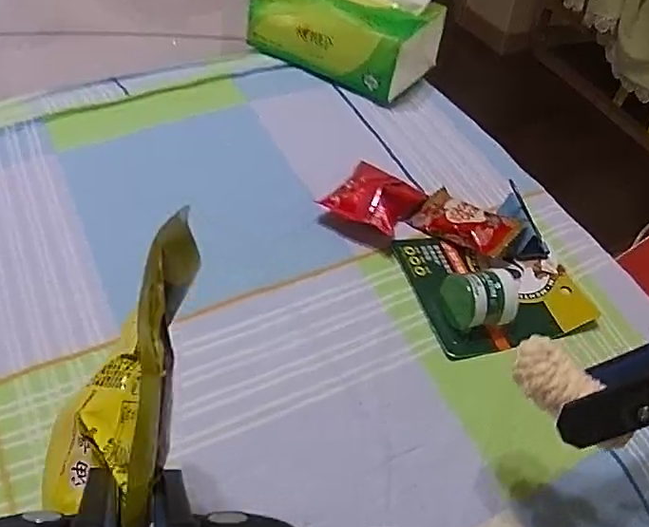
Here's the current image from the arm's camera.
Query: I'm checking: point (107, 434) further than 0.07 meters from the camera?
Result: yes
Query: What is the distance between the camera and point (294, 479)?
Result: 0.323 meters
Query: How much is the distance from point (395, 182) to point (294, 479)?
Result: 0.211 meters
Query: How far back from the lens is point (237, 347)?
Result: 0.371 meters
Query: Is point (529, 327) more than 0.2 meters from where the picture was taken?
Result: yes
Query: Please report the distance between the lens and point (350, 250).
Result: 0.436 meters
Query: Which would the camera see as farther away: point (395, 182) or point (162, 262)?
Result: point (395, 182)
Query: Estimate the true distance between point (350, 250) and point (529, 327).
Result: 0.120 meters
